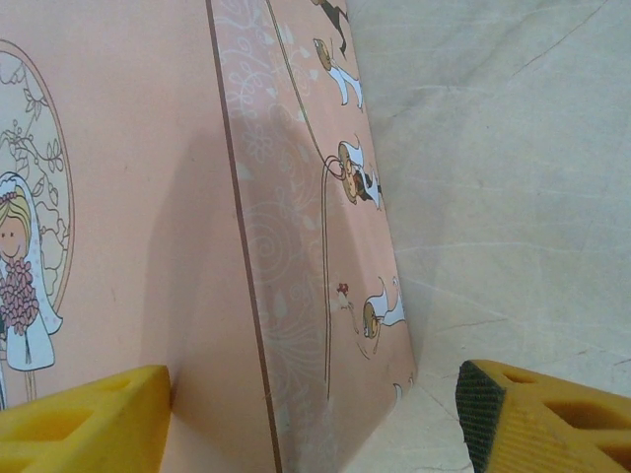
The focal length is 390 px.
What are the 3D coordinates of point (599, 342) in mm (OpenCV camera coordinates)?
(89, 32, 118)

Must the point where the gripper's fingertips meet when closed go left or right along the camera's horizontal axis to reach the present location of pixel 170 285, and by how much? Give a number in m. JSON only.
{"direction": "left", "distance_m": 0.035}

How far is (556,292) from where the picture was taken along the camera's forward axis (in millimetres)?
124

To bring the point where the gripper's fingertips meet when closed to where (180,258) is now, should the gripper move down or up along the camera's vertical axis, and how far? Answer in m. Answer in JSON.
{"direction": "up", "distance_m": 0.030}

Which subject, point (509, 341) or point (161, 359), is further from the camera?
point (509, 341)

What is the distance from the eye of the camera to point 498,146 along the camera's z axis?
0.433 ft

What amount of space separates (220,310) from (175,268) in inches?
0.66

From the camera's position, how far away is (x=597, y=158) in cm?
11.8

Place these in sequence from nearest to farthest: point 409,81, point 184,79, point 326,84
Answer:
point 184,79 → point 326,84 → point 409,81

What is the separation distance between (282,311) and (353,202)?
5.1 cm

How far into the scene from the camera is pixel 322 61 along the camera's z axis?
0.12 m

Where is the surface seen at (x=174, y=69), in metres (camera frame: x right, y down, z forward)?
(-0.032, -0.039, 0.089)

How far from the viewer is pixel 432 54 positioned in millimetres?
142

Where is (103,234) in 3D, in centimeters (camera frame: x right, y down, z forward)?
(-5.7, -0.1, 10.6)

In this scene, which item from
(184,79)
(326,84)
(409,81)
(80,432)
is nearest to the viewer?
(80,432)

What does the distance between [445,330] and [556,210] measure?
0.06 metres

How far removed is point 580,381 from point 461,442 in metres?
0.05

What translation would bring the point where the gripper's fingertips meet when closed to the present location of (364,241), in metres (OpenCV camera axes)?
(0.016, -0.034, 0.032)

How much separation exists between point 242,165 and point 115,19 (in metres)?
0.06

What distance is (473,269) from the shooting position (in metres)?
0.14

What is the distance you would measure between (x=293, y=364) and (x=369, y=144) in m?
0.09

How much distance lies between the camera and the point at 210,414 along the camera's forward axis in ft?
0.28

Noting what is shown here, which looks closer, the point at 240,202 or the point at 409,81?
the point at 240,202

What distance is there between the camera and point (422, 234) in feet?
0.48

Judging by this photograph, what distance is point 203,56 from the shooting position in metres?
0.08

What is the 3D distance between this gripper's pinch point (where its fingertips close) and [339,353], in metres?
0.01
